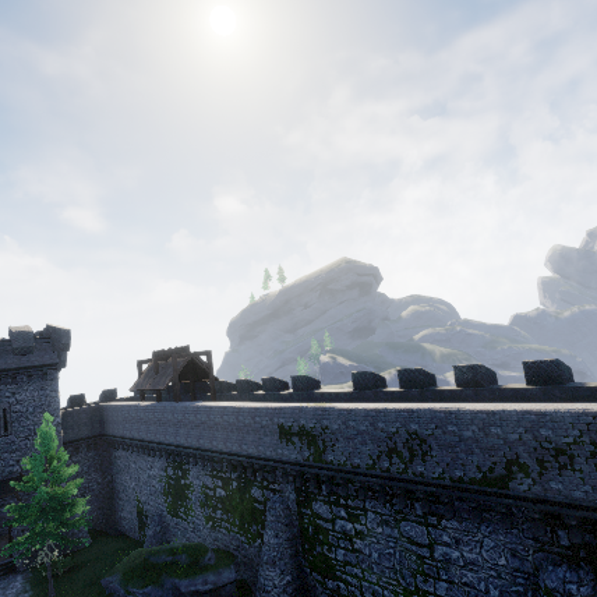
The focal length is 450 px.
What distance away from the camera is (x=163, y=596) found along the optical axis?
21992 millimetres

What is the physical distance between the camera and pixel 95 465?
39546 mm

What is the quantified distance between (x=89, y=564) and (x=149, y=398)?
45.8 ft

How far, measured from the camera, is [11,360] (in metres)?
33.9

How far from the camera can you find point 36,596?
27.6m

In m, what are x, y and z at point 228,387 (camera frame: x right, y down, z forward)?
(-5.18, 6.69, 33.30)

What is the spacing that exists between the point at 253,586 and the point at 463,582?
13.7 m

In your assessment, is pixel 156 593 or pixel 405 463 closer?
pixel 405 463

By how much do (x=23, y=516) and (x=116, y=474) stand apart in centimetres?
1242

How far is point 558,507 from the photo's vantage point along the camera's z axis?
12686mm

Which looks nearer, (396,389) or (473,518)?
(473,518)

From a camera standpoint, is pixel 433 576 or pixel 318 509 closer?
pixel 433 576

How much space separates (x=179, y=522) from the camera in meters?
30.6

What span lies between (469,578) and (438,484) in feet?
10.8

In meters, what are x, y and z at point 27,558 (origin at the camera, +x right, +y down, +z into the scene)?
(-19.58, 18.94, 32.84)

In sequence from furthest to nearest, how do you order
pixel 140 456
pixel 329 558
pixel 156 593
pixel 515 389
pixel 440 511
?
pixel 140 456 > pixel 156 593 > pixel 329 558 > pixel 515 389 > pixel 440 511

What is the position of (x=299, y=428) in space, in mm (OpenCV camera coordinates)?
(67, 6094, 20629)

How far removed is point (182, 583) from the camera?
21.8 m

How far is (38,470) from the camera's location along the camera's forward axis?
26.6 m

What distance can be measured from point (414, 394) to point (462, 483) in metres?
6.14

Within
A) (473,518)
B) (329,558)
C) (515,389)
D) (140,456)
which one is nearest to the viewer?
(473,518)

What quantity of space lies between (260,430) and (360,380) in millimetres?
5784

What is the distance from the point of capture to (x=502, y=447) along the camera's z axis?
13686 millimetres
